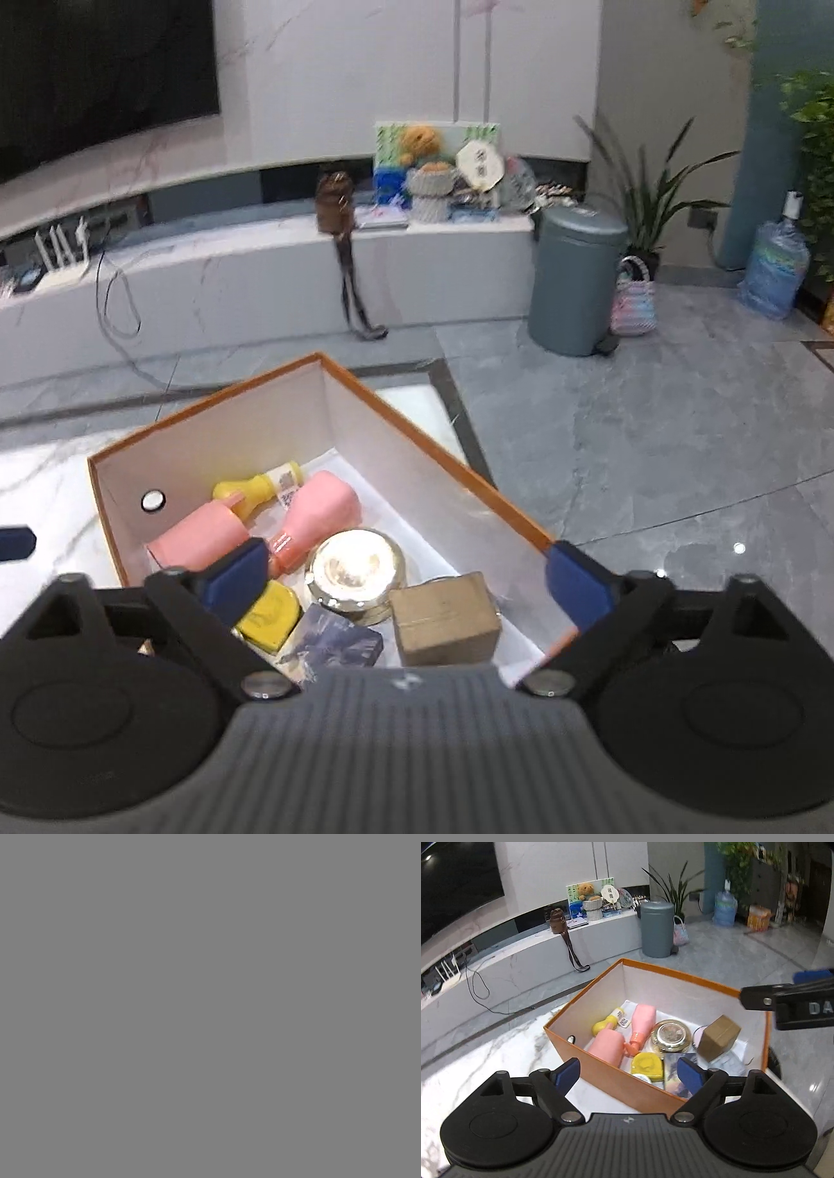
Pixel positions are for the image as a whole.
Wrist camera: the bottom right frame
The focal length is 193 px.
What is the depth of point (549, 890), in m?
1.10
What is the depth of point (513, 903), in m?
1.01
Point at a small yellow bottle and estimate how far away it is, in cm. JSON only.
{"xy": [608, 1021], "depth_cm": 36.8}
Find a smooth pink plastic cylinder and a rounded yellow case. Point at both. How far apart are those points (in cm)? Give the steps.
Smooth pink plastic cylinder: pixel (605, 1046), depth ≈ 30.1 cm
Rounded yellow case: pixel (647, 1065), depth ≈ 30.9 cm
Gap across the image ≈ 7.6 cm
Depth gap = 30.9 − 30.1 = 0.8 cm
Distance = √(gap across the image² + depth gap²) = √(7.6² + 0.8²) = 7.6 cm
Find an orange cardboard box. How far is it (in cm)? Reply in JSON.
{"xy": [601, 1069], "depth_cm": 22.4}
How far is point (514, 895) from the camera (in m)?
0.99
